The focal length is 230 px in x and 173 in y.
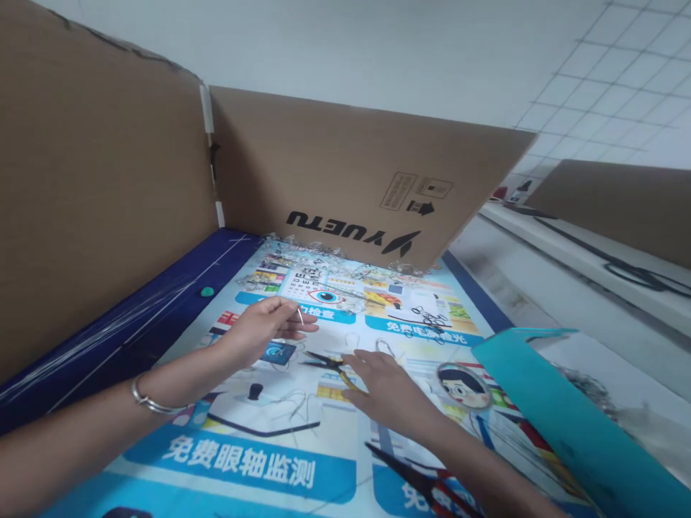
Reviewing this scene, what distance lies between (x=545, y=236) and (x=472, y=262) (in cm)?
27.6

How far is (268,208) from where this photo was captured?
626mm

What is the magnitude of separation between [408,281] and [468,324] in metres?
0.180

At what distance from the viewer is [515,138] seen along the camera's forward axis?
45.7 cm

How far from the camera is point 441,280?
71.3 centimetres

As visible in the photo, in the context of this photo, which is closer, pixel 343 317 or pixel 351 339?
pixel 351 339

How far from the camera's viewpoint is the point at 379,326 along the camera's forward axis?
47.3 centimetres

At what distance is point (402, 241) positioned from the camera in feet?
2.055

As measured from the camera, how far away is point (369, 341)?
1.409 ft

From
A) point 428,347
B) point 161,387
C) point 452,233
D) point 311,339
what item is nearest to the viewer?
point 161,387

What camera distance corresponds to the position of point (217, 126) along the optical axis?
0.489 meters

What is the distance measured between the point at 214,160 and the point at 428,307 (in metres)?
0.735

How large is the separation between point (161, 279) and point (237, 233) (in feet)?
1.014

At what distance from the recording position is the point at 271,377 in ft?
1.053

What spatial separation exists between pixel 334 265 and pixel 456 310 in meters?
0.327

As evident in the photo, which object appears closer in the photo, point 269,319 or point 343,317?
point 269,319

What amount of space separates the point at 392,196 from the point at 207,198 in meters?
0.504

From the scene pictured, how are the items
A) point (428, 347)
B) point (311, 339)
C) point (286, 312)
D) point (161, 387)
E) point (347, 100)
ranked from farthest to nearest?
point (347, 100) > point (428, 347) > point (311, 339) > point (286, 312) > point (161, 387)

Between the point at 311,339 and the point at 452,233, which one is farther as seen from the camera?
the point at 452,233

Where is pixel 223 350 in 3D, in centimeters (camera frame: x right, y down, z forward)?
(-12.7, 12.7, 22.2)

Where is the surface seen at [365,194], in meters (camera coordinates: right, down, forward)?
(0.044, -0.208, 0.557)

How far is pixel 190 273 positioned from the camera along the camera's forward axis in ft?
1.542

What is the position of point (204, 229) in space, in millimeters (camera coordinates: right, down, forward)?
(-406, -112, 603)
